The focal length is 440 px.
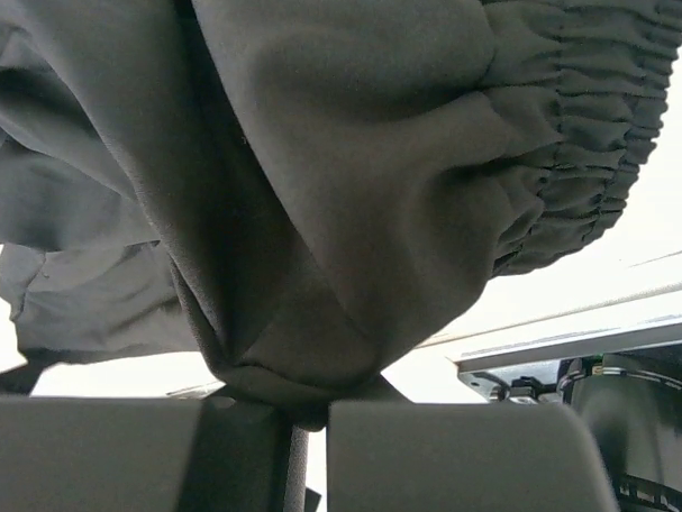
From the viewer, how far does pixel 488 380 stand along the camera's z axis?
1.003ft

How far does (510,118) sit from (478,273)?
0.038 meters

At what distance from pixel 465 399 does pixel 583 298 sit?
0.512ft

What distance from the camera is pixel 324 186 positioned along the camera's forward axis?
3.81 inches

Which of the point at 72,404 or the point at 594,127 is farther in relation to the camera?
the point at 594,127

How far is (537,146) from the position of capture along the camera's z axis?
0.108 metres

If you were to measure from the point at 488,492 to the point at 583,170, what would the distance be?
0.106 meters

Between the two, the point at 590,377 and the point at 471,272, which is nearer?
the point at 471,272

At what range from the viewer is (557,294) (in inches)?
8.77

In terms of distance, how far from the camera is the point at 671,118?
0.135m

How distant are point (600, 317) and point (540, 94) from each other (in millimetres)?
161

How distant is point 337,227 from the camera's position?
0.098 metres

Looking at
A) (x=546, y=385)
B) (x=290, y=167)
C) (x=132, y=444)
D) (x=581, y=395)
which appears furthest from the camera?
(x=546, y=385)

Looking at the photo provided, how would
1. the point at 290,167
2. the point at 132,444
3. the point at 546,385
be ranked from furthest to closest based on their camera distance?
1. the point at 546,385
2. the point at 290,167
3. the point at 132,444

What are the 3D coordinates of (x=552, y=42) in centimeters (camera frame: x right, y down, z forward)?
(5.0, -5.1, 10.5)

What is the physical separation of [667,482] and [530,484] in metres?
0.217

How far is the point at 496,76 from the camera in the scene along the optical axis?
0.350 ft

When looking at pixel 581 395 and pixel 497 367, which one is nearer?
pixel 581 395

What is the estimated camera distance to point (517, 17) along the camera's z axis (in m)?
0.105

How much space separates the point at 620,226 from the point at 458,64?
0.372 feet

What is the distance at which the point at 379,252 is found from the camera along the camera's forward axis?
0.329 ft

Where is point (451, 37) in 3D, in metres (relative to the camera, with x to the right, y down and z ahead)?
(0.025, -0.050, 0.102)

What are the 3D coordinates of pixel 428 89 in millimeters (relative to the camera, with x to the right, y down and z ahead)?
(21, -39, 104)
